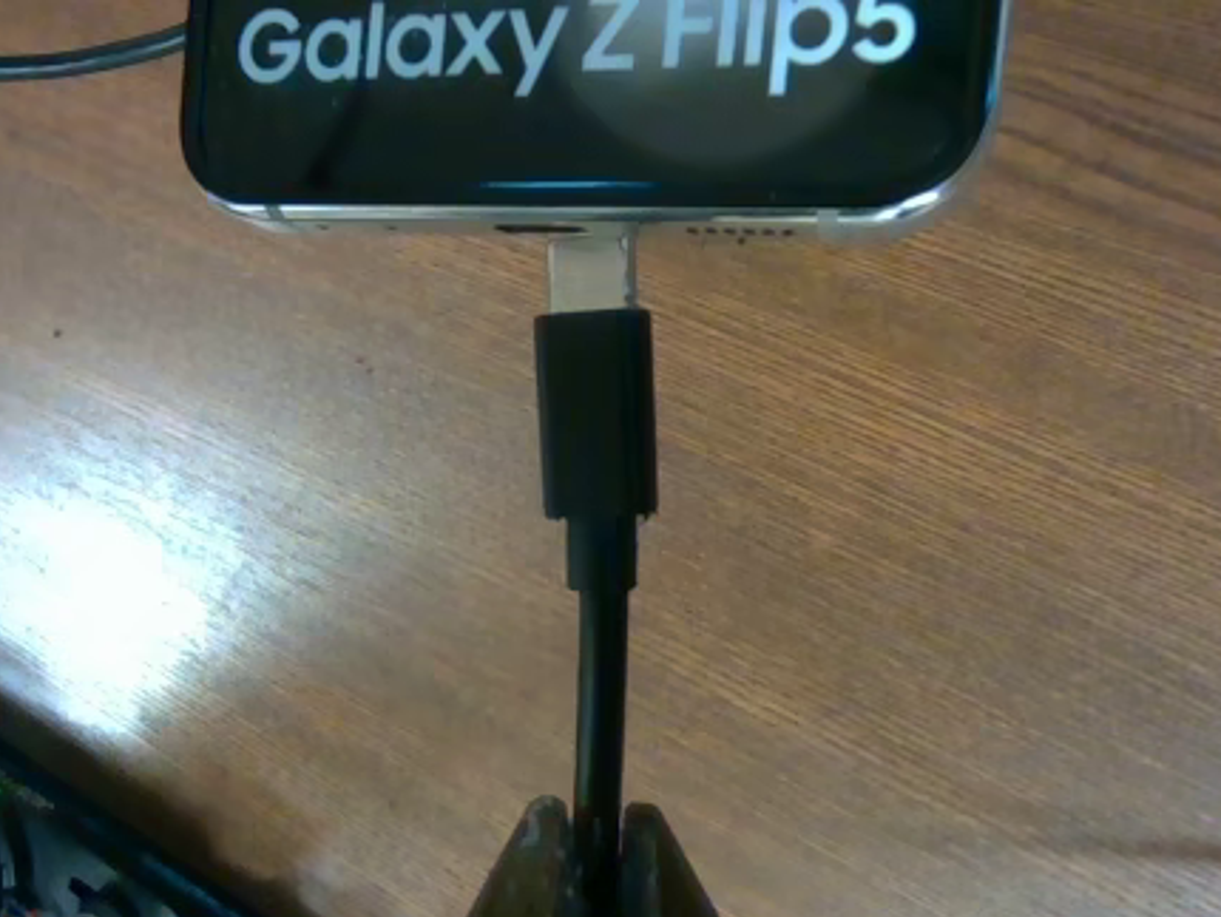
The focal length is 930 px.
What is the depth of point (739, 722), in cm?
28.6
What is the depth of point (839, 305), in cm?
27.7
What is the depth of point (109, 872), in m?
0.326
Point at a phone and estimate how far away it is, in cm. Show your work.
Position in the image: (418, 114)
Edge pixels: (183, 119), (992, 119)
Size in pixels = 992 - 183 = 809 px
True size ≈ 6.9 cm
Distance = focal length · true size / size in pixels = 930 · 6.9 / 809 = 7.9 cm
